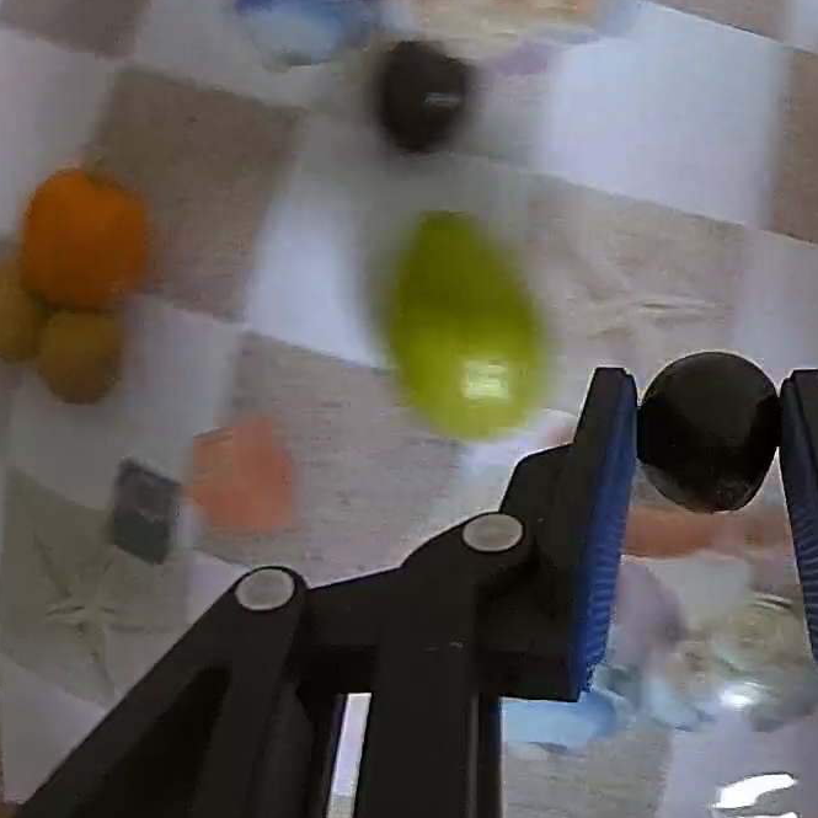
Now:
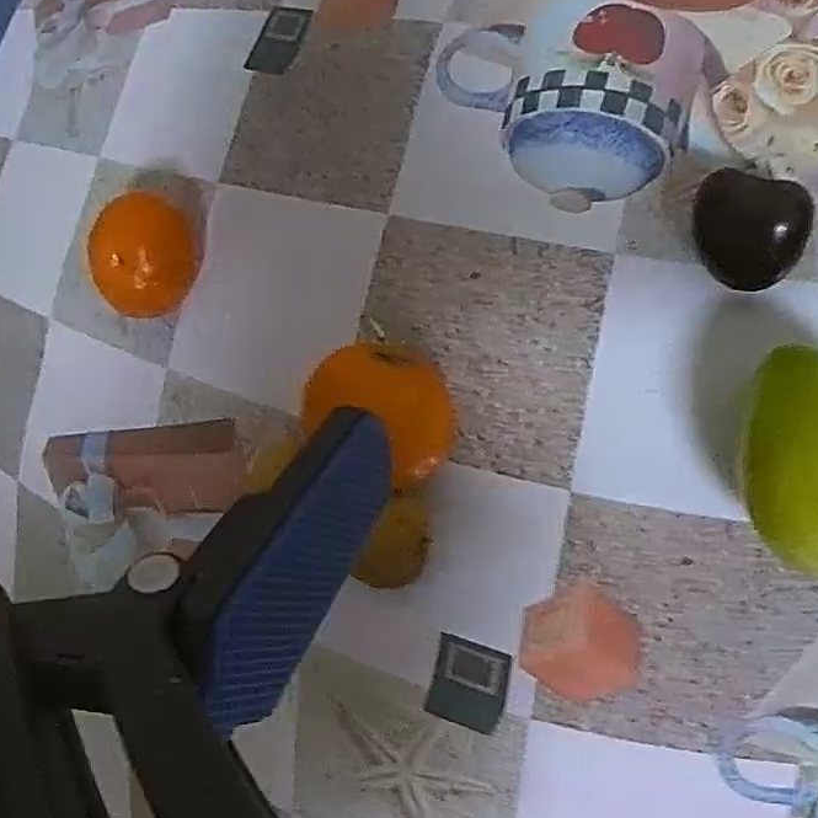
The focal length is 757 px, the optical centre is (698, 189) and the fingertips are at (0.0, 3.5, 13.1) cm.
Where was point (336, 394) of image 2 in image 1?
[49, 211]
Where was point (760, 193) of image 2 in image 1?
[435, 68]
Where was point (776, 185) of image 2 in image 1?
[452, 63]
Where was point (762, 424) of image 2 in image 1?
[410, 281]
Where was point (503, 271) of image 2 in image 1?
[212, 120]
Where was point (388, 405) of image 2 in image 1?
[89, 222]
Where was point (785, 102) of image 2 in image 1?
out of view
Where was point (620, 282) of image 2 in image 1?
[309, 138]
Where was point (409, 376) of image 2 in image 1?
[111, 199]
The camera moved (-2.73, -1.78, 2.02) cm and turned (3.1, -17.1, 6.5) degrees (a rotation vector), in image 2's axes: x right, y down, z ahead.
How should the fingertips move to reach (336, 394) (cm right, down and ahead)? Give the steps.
In image 1: (49, 211)
Lens distortion: noticeable, but triangulation still works here
With the camera's turn undone = (49, 211) rotated by (-3.1, 17.1, -6.5) degrees = (374, 295)
Disparity in y = 295 − 394 = -99 px
Pixels from centre = 295 − 189 = 106 px
Depth = (focal length × move down − pixels from centre × move ahead) ÷ disparity = (757 × (-1.78) − 106 × 2.02) ÷ (-99) = (-1347.46 − 214.12) ÷ (-99) = -1561.58 ÷ (-99) = 15.8 cm
Right of the camera ≈ -8.5 cm
Down from the camera ≈ 4.8 cm
Offset = (right, down, depth) − fingertips = (-8.5, 4.8, 15.8) − (0.0, 3.5, 13.1) = (-8.5, 1.3, 2.7) cm
Between the fingers? no
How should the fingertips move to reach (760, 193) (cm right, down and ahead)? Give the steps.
In image 1: (435, 68)
Lens distortion: too large to triangulate
Estimated depth ≈ 17.4 cm
Right of the camera = (x − centre x) × depth ÷ focal length = (760 − 698) × 17.4 ÷ 757 = 1.4 cm
Down from the camera = (y − centre y) × depth ÷ focal length = (193 − 189) × 17.4 ÷ 757 = 0.1 cm
Offset = (right, down, depth) − fingertips = (1.4, 0.1, 17.4) − (0.0, 3.5, 13.1) = (1.4, -3.4, 4.3) cm
Between the fingers? no
